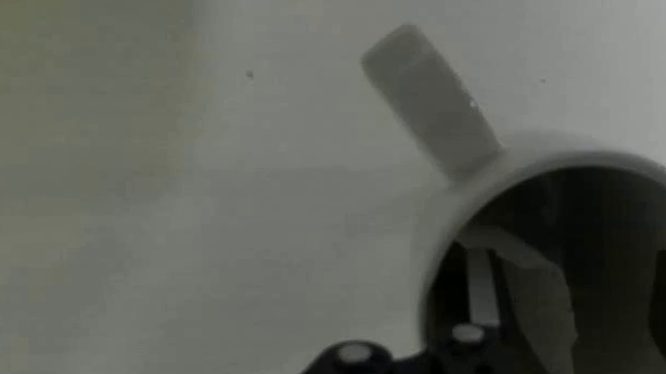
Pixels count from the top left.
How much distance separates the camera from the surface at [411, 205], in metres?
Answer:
The depth is 0.266 m.
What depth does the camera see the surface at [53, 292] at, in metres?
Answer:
0.285 m.
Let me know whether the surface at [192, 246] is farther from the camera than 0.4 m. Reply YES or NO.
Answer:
NO
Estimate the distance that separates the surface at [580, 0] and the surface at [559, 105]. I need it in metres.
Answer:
Around 0.034 m, point to point.
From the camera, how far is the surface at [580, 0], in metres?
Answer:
0.244 m, roughly.
